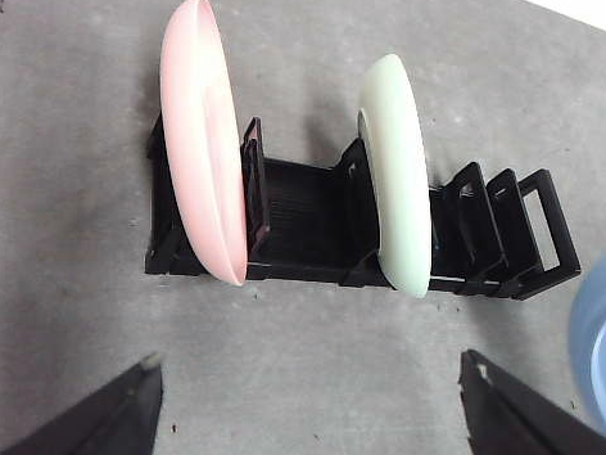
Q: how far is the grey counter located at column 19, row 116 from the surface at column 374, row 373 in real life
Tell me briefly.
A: Roughly 35.6 cm in a straight line.
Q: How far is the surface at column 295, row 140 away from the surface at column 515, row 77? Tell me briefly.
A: 39.7 cm
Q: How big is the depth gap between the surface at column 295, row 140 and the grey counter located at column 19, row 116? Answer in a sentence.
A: The surface at column 295, row 140 sits 11.9 cm further back.
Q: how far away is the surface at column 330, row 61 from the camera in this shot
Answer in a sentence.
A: The depth is 65.9 cm.
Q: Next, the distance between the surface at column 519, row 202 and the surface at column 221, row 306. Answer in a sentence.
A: I'd say 31.6 cm.
